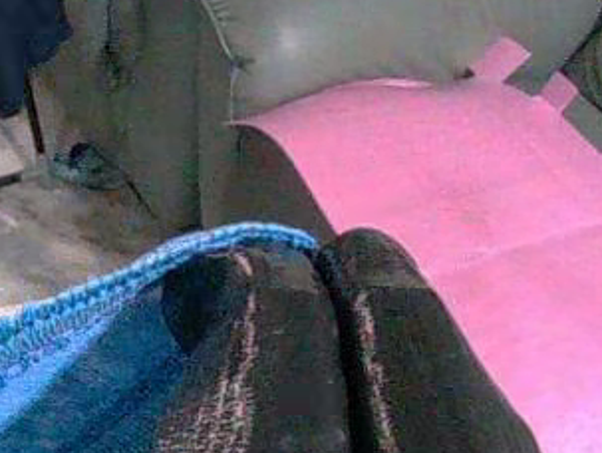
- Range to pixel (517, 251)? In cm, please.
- Looks like 76.6 centimeters.
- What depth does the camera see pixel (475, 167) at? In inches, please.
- It's about 33.1 inches away.
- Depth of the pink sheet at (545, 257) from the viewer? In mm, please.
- About 770 millimeters from the camera.
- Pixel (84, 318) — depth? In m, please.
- It's roughly 0.099 meters from the lens.
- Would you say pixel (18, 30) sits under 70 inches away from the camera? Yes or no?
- Yes.
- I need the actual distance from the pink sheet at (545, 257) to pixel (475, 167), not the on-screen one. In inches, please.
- ~4.9 inches
